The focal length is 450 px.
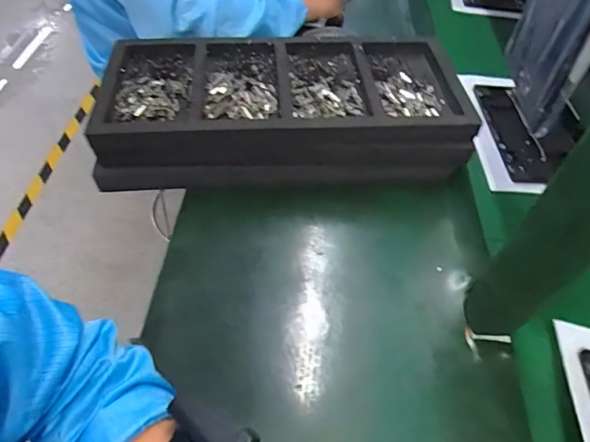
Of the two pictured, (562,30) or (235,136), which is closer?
(562,30)

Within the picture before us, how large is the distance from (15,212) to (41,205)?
90 mm

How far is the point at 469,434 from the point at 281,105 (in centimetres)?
44.7

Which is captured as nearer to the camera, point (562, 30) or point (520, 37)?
point (562, 30)

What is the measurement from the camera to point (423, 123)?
0.572 m

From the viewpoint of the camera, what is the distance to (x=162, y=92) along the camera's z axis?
0.639m

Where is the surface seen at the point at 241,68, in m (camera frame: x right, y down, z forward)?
(-0.082, -0.232, 0.676)

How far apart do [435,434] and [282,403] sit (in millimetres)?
145

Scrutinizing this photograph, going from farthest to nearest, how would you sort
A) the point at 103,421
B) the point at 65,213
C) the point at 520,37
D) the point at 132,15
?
the point at 65,213 → the point at 132,15 → the point at 520,37 → the point at 103,421

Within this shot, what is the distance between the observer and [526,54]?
478 millimetres

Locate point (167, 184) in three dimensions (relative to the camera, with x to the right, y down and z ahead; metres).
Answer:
(-0.179, -0.051, 0.623)

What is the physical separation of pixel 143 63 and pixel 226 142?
0.256 meters

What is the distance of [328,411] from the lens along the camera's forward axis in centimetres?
43.0

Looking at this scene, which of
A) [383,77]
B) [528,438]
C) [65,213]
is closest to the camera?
[528,438]

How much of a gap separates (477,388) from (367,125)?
328mm

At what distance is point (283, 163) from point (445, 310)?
284 millimetres

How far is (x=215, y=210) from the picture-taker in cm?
60.5

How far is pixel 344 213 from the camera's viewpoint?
606mm

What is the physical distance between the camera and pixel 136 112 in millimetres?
609

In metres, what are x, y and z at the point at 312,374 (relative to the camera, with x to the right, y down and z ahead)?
(0.018, 0.155, 0.450)

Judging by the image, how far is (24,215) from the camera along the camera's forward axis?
1.626 metres

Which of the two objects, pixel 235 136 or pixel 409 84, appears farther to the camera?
pixel 409 84

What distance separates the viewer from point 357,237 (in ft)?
1.876
